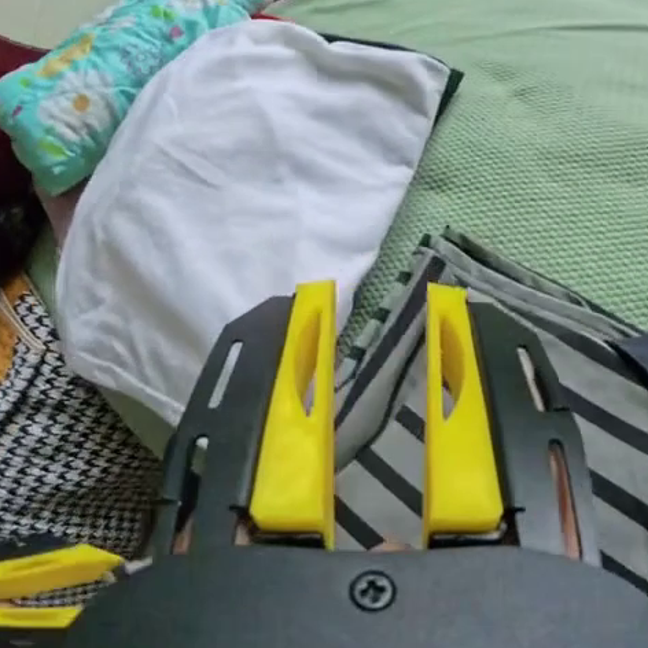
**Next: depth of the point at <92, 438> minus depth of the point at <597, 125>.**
approx. 372 mm

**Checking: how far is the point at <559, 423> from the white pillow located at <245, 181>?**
approx. 266 mm

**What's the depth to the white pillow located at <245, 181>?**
approx. 275 mm

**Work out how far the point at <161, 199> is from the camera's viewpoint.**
approx. 276 mm

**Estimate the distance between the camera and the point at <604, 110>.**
approx. 269 mm

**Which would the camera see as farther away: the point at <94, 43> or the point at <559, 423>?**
the point at <94, 43>

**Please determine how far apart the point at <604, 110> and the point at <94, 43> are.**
approx. 696 mm

